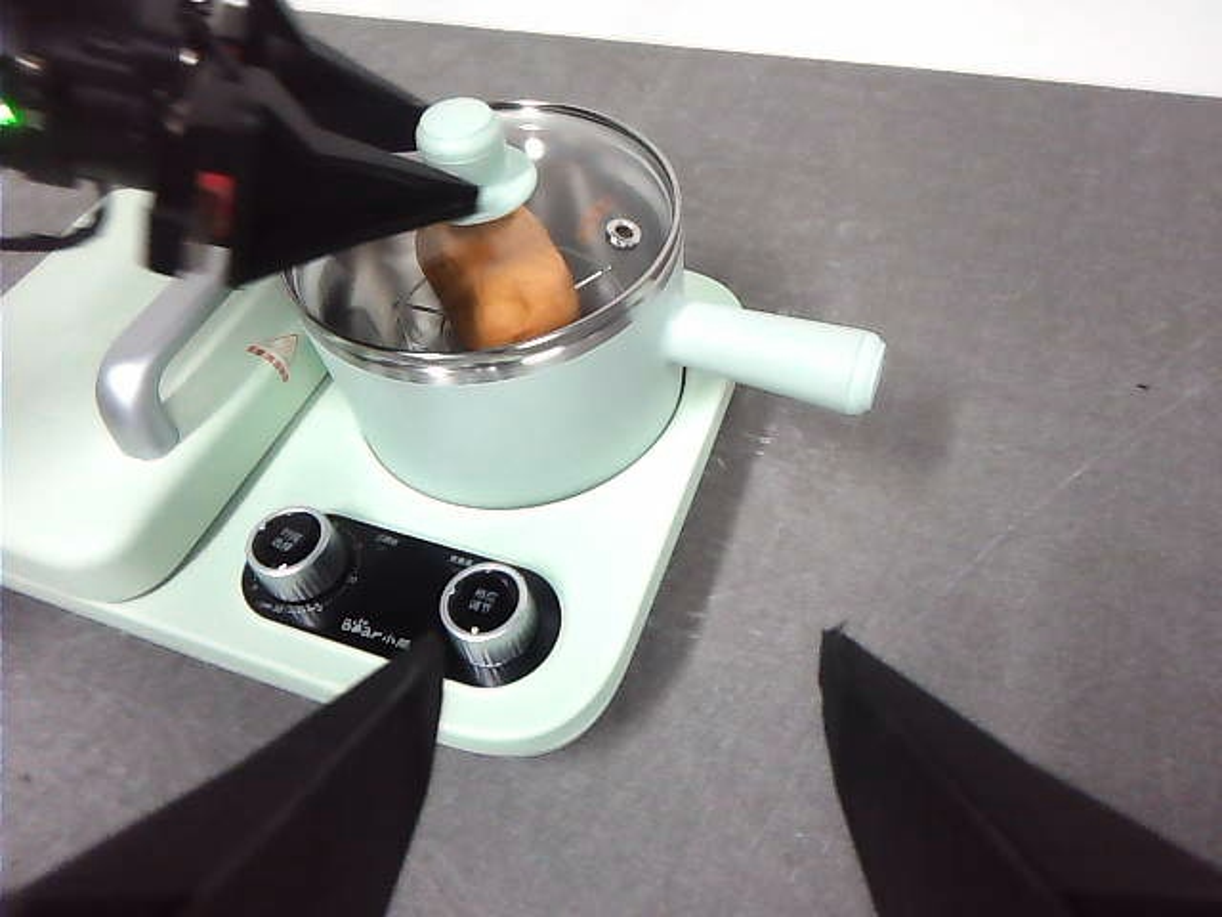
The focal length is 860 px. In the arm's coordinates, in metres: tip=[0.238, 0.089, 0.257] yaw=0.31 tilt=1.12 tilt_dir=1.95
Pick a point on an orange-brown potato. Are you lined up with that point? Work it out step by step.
Orange-brown potato: at (501, 277)
Spot straight below the gripper: below the image
Offset right in the image ~ -0.061 m
Offset up in the image ~ 0.215 m
Image right, in the arm's axes = (cos(yaw), sin(yaw)) = (cos(0.31), sin(0.31)) = (0.952, 0.305)
Image up, in the arm's axes = (-sin(yaw), cos(yaw)) = (-0.305, 0.952)
Move = offset right * image right + offset up * image up = -0.061 * (0.952, 0.305) + 0.215 * (-0.305, 0.952) = (-0.124, 0.186) m
New position = tip + move = (0.238, 0.089) + (-0.124, 0.186) = (0.114, 0.275) m
Length of the move = sqrt((-0.124)**2 + 0.186**2) = 0.224 m
Lined up (within 0.02 m)? 0.224 >= 0.02, so no
